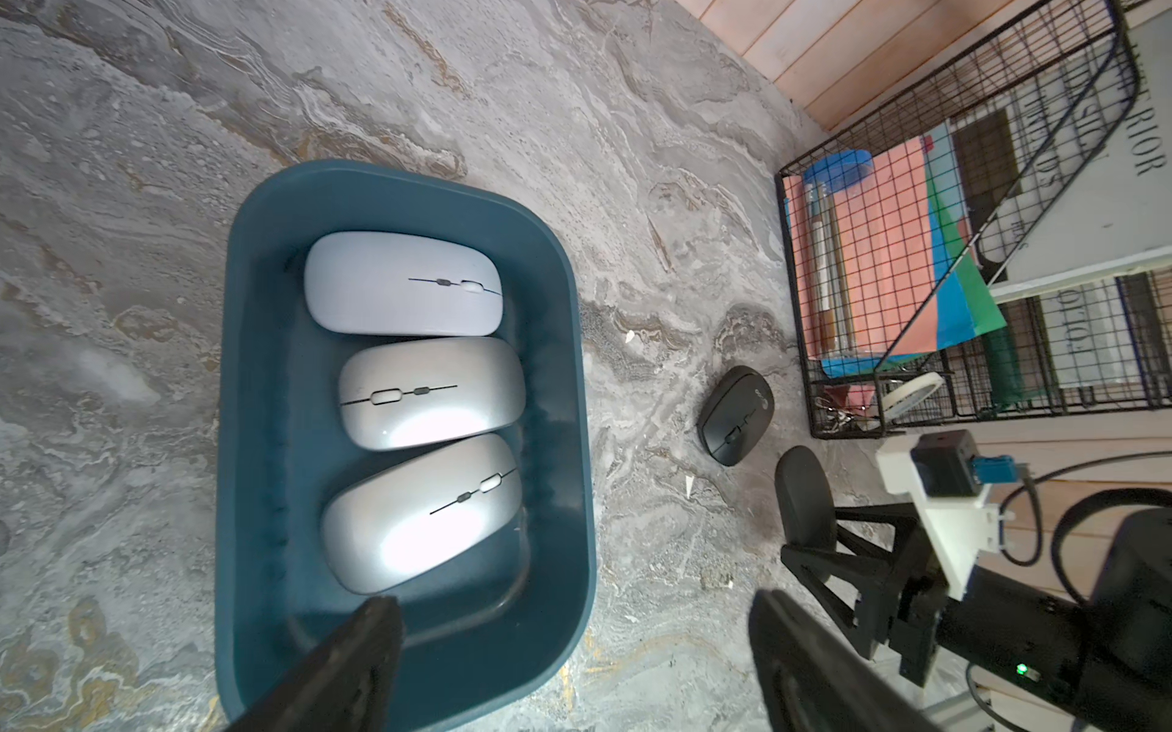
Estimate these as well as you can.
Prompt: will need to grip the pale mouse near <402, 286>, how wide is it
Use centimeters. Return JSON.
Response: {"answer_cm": 5.7}

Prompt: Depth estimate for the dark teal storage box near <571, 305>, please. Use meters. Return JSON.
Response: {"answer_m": 0.245}

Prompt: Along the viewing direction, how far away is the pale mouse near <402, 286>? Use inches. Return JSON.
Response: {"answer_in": 9.3}

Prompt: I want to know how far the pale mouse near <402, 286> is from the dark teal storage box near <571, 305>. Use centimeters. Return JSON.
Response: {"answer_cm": 9.8}

